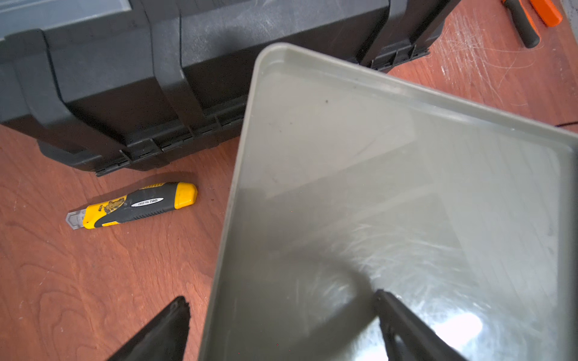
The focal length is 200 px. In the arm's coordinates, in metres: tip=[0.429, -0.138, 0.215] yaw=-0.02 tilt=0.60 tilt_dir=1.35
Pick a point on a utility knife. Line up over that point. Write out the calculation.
Utility knife: pixel (131, 206)
Where the gripper would land: (284, 298)
Error right in the image ≈ -0.171 m
Error up in the image ≈ 0.047 m
Image right, in the arm's axes = (cos(yaw), sin(yaw)) = (cos(-0.02), sin(-0.02)) = (1.000, -0.020)
Image up, in the arm's axes = (-sin(yaw), cos(yaw)) = (0.020, 1.000)
Move = error right × image right + error up × image up = -0.171 × (1.000, -0.020) + 0.047 × (0.020, 1.000) = (-0.170, 0.050) m
Goal = tip + move = (0.429, -0.138) + (-0.170, 0.050) = (0.259, -0.088) m
Length of the move = √((-0.170)² + 0.050²) = 0.177 m
Lined up before moving (within 0.02 m)? 0.177 ≥ 0.02, so no
